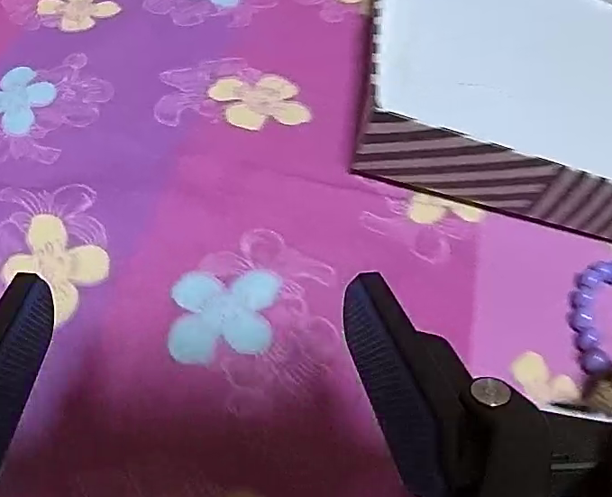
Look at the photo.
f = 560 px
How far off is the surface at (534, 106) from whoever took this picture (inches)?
10.7 inches
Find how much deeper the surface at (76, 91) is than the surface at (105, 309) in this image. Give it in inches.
1.7 inches
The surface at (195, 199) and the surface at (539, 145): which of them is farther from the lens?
The surface at (539, 145)
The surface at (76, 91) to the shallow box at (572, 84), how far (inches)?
10.6 inches
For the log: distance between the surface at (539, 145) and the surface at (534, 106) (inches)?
1.1 inches
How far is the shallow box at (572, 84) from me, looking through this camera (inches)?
11.3 inches
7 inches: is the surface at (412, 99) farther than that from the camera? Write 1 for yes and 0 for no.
1
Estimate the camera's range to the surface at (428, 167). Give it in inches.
8.5 inches
